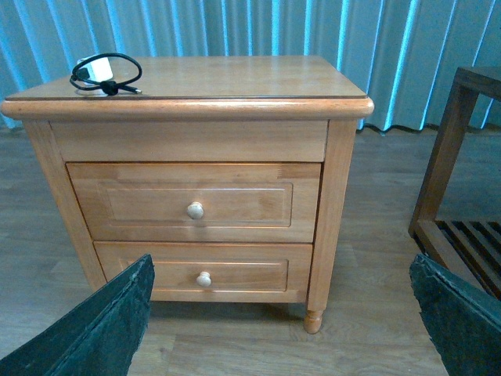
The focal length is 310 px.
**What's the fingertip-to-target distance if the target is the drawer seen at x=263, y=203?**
14.7 inches.

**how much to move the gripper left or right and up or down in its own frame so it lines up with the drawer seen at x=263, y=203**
0.4 inches to the right and 7.2 inches down.

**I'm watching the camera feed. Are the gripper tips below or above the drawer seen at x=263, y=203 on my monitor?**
Below.

